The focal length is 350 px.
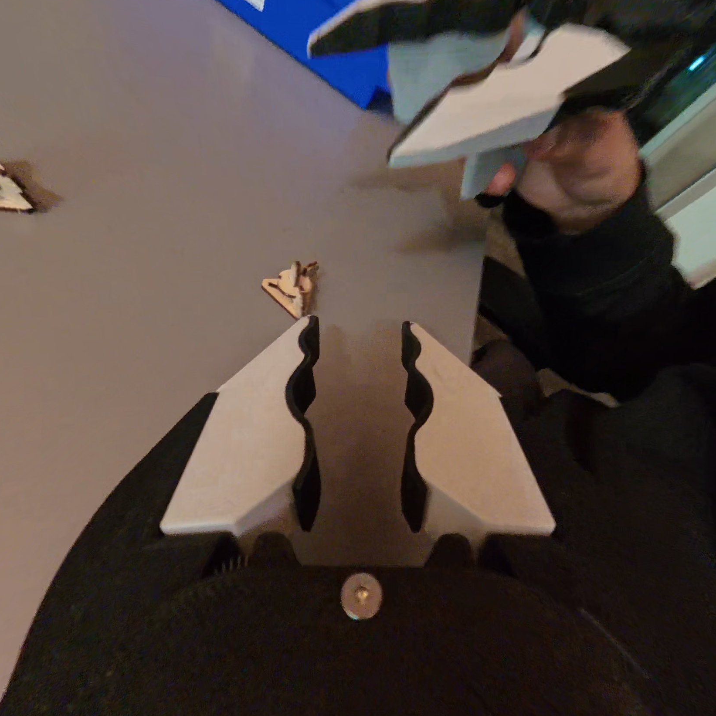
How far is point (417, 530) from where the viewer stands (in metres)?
0.15

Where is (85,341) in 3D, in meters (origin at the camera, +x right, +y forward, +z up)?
(-0.109, 0.144, 0.007)

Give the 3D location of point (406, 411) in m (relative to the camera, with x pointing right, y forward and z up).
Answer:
(0.027, 0.193, -0.029)

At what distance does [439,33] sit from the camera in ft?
0.51

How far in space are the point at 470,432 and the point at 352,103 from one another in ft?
1.17

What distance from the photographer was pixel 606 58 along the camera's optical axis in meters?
0.13

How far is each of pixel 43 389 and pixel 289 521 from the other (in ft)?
0.39

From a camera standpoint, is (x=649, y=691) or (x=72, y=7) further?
(x=72, y=7)

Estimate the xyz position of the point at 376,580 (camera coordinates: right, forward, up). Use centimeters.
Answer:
(0.3, 5.2, -3.3)

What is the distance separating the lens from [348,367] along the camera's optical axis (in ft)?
0.62

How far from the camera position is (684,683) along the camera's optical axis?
0.04 metres

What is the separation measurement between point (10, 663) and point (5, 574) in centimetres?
2.3

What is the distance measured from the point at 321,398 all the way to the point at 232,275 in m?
0.08

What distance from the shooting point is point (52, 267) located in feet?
0.50

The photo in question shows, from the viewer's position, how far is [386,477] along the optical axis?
17.0cm

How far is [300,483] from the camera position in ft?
0.23

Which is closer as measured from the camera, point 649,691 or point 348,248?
point 649,691

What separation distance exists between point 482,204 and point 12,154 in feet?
0.85

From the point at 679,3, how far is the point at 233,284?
0.23 metres

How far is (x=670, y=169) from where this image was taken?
263.6cm
